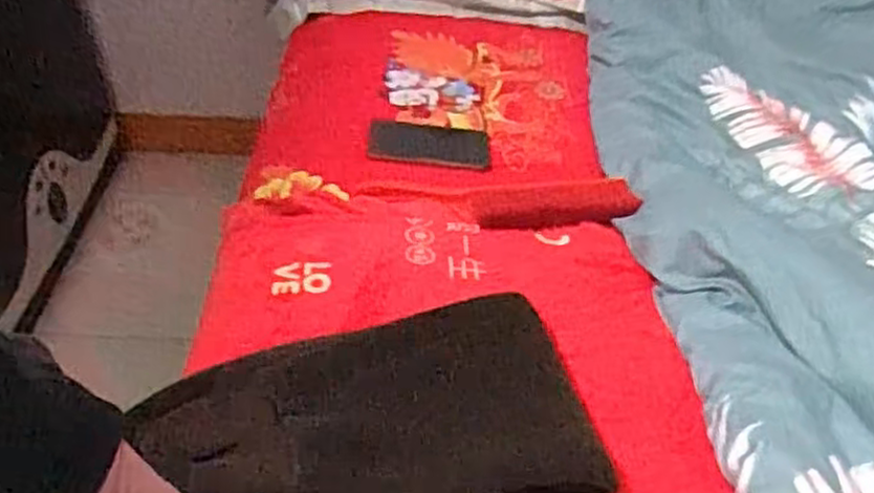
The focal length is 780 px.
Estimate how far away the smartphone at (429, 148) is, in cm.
106.6
